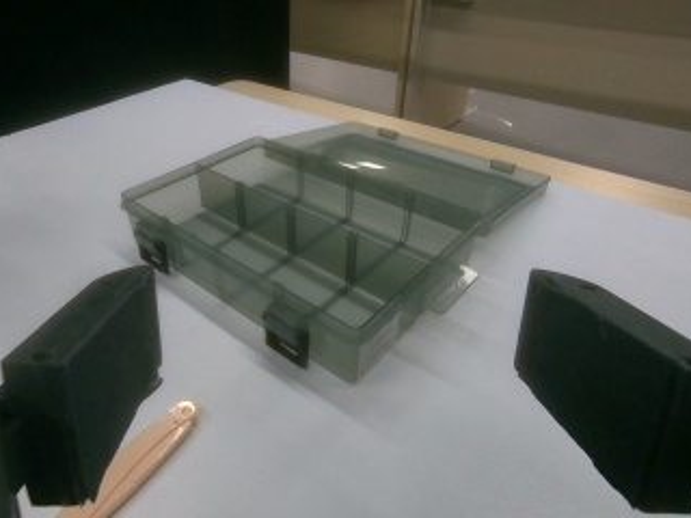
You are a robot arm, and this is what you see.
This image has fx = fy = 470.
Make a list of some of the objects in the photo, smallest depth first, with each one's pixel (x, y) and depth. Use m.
copper-colored flat handle: [152, 447]; 0.202 m
clear gray plastic organizer box: [335, 240]; 0.284 m

